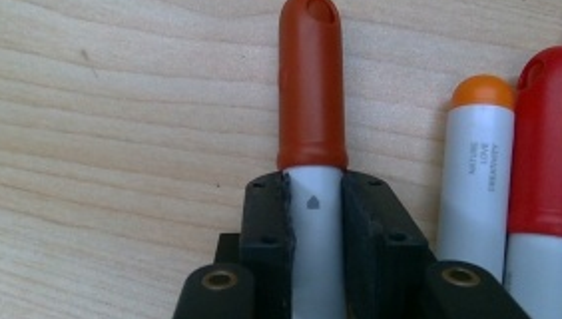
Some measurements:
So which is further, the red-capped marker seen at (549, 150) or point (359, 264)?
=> red-capped marker seen at (549, 150)
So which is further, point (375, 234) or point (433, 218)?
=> point (433, 218)
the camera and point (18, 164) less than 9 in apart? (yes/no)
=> Yes
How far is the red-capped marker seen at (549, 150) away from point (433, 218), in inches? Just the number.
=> 1.2
